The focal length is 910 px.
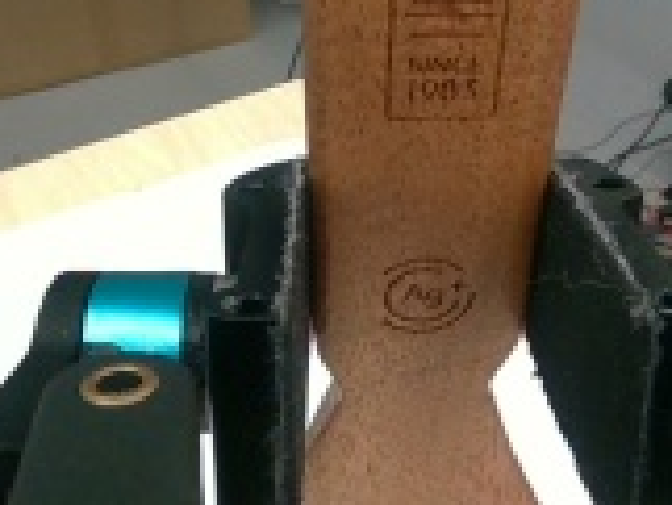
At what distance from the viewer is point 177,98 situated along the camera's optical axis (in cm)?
201.8

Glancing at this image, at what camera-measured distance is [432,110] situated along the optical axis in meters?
0.09

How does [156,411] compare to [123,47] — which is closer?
[156,411]

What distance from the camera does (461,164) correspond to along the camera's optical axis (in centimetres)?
8.8

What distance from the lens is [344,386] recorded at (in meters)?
0.10

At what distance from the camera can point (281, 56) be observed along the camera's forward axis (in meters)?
2.17

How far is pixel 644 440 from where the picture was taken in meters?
0.07

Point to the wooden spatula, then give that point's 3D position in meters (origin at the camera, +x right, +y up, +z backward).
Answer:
(440, 123), at (0.010, 0.012, -0.086)

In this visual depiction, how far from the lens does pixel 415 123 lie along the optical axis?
85mm

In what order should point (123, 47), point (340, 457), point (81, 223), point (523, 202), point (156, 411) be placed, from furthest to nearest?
1. point (123, 47)
2. point (81, 223)
3. point (340, 457)
4. point (523, 202)
5. point (156, 411)

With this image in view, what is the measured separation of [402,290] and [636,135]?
191.9 cm

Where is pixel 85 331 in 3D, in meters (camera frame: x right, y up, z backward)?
(-0.022, -0.007, -0.080)

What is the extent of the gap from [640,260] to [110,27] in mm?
2122

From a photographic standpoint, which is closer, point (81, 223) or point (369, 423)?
point (369, 423)

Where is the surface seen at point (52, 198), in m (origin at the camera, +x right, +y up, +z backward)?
(-0.208, 0.040, -0.663)

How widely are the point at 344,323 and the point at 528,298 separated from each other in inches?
0.80

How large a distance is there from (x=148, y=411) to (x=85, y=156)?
0.67m

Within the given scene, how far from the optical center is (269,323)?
71mm
